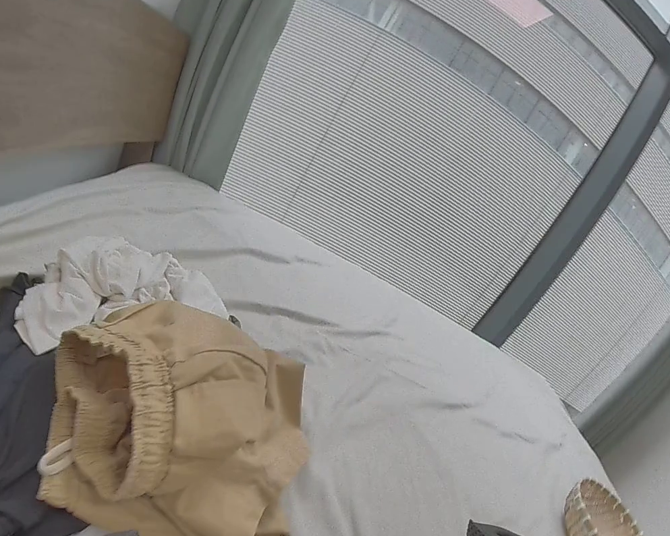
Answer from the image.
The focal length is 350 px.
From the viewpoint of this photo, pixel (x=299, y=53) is 127.7 cm away.
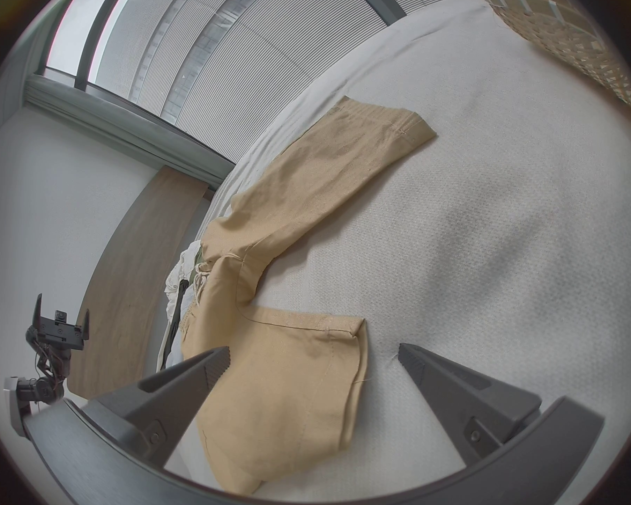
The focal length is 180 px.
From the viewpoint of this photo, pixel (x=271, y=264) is 19.8 cm away.
